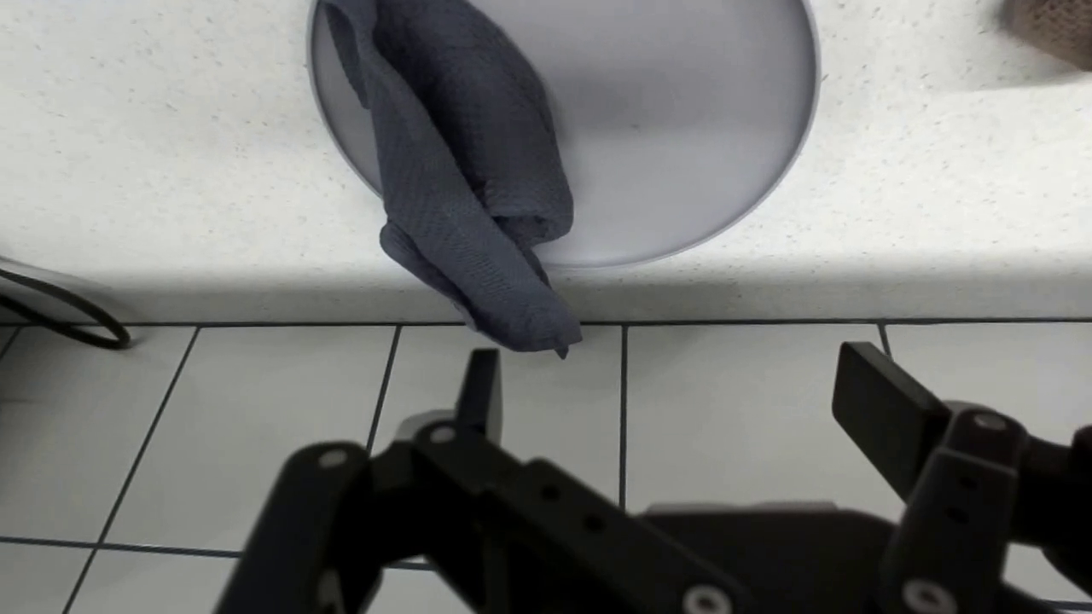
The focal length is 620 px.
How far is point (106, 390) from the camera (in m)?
0.571
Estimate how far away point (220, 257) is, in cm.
50.0
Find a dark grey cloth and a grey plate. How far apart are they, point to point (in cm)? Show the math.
Dark grey cloth: at (445, 82), depth ≈ 30.4 cm
Grey plate: at (680, 79), depth ≈ 32.4 cm
Gap across the image ≈ 11.9 cm
Depth gap = 32.4 - 30.4 = 2.0 cm
Total distance = √(gap across the image² + depth gap²) = √(11.9² + 2.0²) = 12.1 cm
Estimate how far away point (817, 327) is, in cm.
50.2
